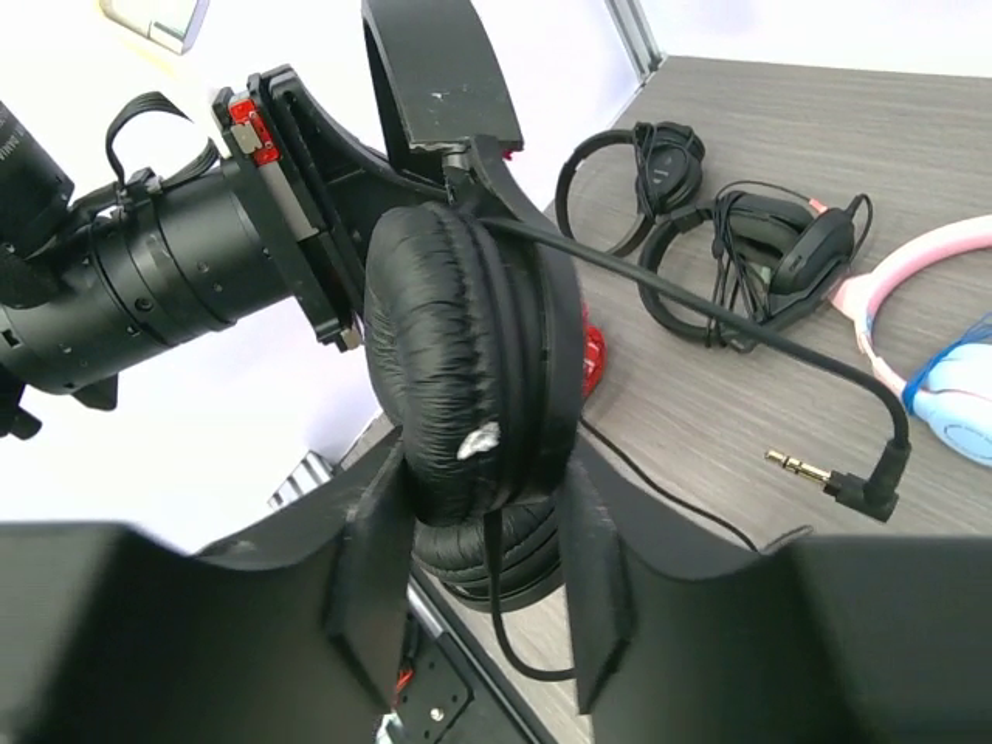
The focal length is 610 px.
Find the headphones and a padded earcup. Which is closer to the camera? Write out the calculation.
Headphones: pixel (949, 394), depth ≈ 39.3 cm
Padded earcup: pixel (431, 347), depth ≈ 11.3 cm
Depths: 11.3 < 39.3
Closer: padded earcup
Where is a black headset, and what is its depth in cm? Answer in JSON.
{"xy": [473, 318], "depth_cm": 11.3}
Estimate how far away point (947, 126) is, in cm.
55.4
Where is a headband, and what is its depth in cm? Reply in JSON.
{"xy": [859, 298], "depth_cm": 49.8}
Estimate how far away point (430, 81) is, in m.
0.135
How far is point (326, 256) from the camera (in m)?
0.229
